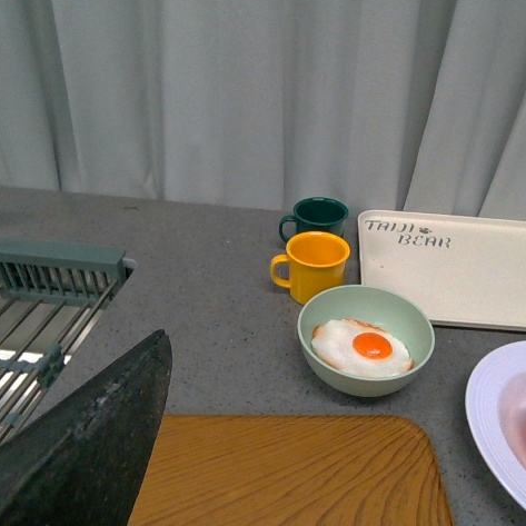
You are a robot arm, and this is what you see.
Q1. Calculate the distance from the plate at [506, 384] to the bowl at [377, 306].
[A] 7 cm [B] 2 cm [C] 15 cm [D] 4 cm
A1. C

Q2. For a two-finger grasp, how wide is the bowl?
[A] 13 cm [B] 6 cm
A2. A

